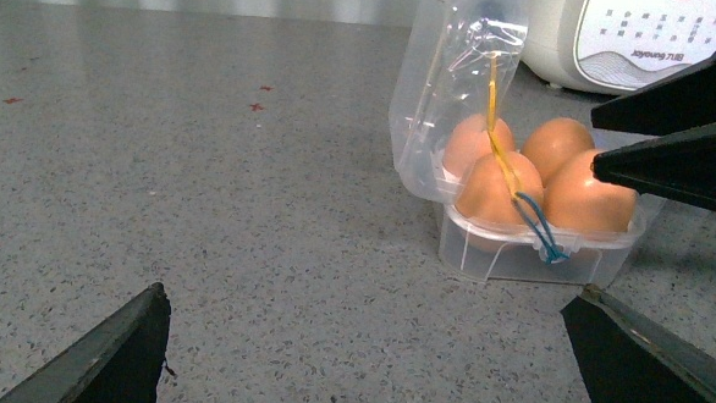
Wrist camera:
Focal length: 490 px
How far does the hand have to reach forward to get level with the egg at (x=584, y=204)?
around 12.7 cm
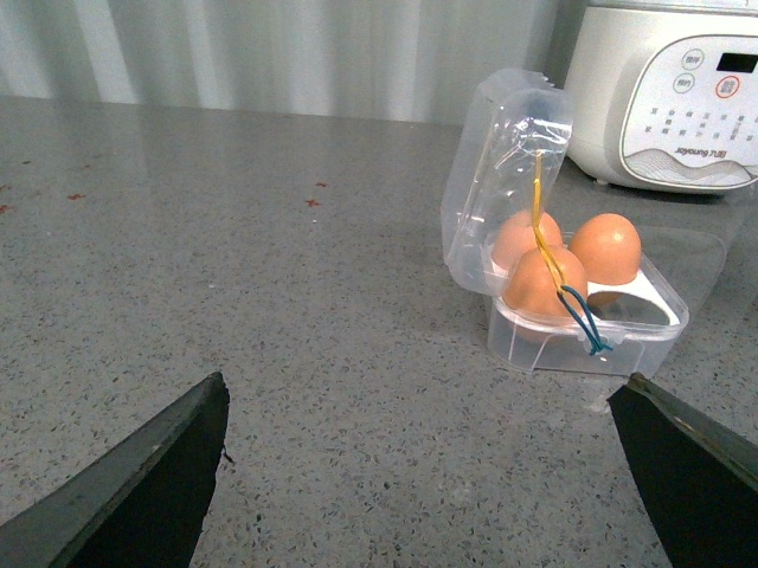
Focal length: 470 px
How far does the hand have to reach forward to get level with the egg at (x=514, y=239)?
around 15.5 cm
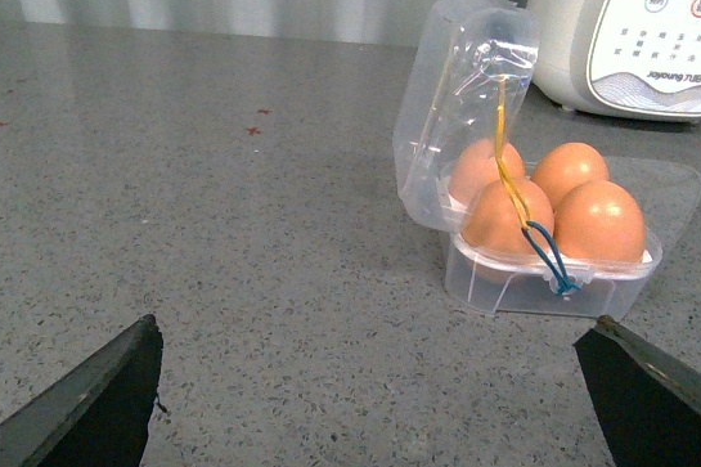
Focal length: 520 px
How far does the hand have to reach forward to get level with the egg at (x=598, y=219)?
around 13.2 cm
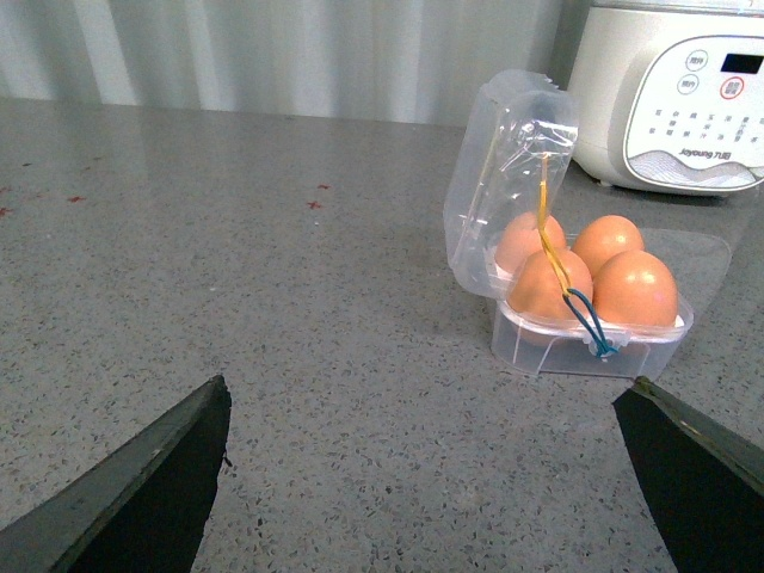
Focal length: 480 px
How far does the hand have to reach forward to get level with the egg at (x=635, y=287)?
around 13.2 cm
